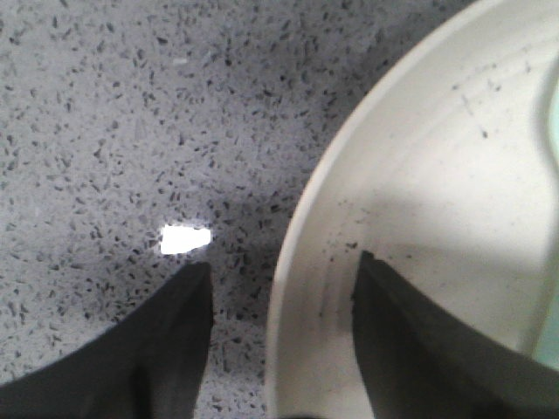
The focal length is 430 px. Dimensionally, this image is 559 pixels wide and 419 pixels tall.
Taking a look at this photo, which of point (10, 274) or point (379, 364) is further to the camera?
point (10, 274)

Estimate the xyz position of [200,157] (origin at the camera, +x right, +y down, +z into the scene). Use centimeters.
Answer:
(-2.4, -1.0, 13.1)

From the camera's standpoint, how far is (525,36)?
0.365 ft

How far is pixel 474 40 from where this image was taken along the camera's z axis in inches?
4.11

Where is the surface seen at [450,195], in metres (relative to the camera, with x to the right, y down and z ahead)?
(0.049, 0.002, 0.124)

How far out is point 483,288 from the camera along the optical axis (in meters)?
0.127

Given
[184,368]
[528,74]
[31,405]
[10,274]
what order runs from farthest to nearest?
[10,274]
[528,74]
[184,368]
[31,405]

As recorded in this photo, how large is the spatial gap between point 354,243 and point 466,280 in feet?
0.115

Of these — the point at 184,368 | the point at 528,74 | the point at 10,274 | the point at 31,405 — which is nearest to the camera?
the point at 31,405

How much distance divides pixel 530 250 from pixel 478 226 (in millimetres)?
16

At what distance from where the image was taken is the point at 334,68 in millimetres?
126

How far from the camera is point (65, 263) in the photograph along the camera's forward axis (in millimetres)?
136

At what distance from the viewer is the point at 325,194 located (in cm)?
10.8

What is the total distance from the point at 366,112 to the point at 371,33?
39mm

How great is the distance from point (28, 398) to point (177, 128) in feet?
0.281

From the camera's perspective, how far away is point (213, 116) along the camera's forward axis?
0.130m

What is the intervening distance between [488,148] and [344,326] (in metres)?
0.065

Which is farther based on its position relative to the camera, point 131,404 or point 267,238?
point 267,238

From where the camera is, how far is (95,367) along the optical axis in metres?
0.069

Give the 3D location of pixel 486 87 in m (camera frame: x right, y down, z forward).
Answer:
(0.056, -0.028, 0.116)

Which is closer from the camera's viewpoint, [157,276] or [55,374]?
[55,374]

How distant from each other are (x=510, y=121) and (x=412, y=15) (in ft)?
0.134

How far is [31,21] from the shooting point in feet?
0.434
